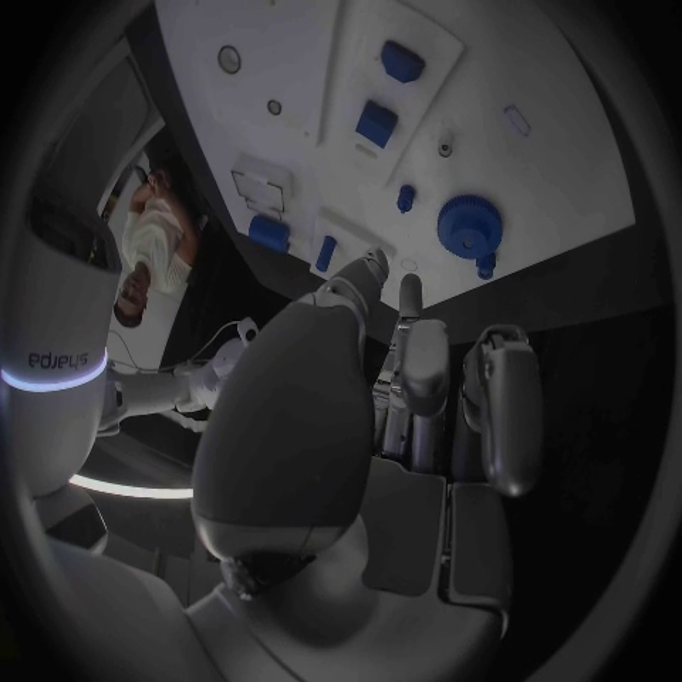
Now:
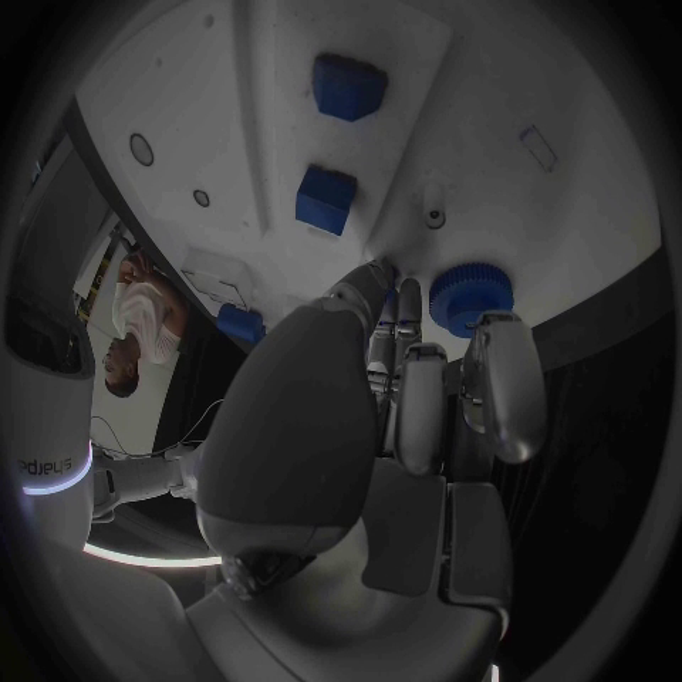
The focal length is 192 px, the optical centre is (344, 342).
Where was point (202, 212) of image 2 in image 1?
[271, 119]
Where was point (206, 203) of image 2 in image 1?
[277, 112]
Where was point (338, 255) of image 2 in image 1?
[375, 169]
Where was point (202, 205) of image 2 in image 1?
[273, 113]
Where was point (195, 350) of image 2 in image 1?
[203, 283]
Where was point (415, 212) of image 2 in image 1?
[433, 148]
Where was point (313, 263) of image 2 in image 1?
[353, 174]
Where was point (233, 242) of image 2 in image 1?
[286, 151]
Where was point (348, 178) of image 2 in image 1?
[392, 115]
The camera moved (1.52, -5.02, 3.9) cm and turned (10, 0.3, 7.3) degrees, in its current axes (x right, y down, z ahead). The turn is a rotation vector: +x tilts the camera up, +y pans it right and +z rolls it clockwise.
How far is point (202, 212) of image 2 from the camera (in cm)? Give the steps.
Match in image 1: (271, 119)
Lens distortion: too large to triangulate
Estimated depth ≈ 9.8 cm
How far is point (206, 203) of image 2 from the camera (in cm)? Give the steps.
Match in image 1: (277, 112)
Lens distortion: too large to triangulate
Estimated depth ≈ 9.2 cm
